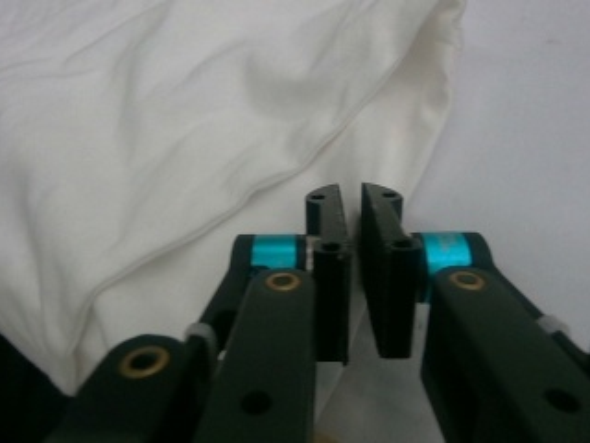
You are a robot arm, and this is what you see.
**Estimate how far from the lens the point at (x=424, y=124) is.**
The point at (x=424, y=124) sits about 11.4 cm away.

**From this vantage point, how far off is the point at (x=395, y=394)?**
Looks like 9.3 cm.

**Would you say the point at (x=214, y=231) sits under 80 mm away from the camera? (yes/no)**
No

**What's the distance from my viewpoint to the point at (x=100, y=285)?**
I'd estimate 12.0 cm.

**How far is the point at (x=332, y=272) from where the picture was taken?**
The camera is 7.8 cm from the point at (x=332, y=272).

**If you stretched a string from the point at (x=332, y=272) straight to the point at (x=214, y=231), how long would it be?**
I'd say 5.6 cm.

